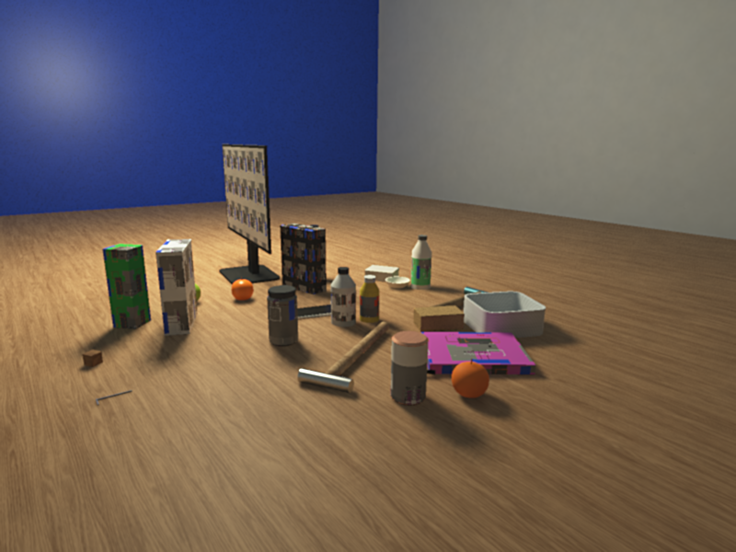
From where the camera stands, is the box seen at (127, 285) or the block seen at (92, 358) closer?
The block
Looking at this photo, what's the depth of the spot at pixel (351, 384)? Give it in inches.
36.8 inches
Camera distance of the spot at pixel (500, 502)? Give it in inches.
25.7 inches
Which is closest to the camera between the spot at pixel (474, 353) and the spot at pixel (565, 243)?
The spot at pixel (474, 353)
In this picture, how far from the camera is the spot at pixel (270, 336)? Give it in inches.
45.0 inches
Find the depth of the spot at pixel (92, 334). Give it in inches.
47.4 inches
